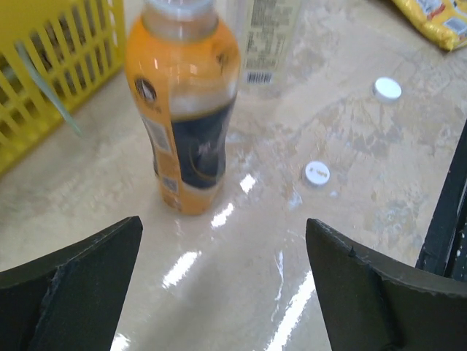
**If this scene were split into depth-ordered layers for compositing, would the layer for the white cap near (x=387, y=89) sit above the layer for the bottle near (x=182, y=62)?
A: yes
B: no**
B: no

**Is the part of the yellow basket near (x=71, y=39) lost if only the right half of the frame is kept?
A: no
B: yes**
B: yes

**If this photo were rotated 90 degrees clockwise, would the bottle near (x=182, y=62) end up below or above the white cap near (x=387, y=89)?
A: above
B: below**
A: above

**To touch the white cap near (x=387, y=89), would the camera have to travel farther than the bottle near (x=182, y=62) is from it?
A: no
B: yes**
B: yes

**From the camera's view, which of left or right makes the statement 'the white cap near (x=387, y=89) lies to the ___ of the bottle near (x=182, y=62)' true?
A: right
B: left**
A: right

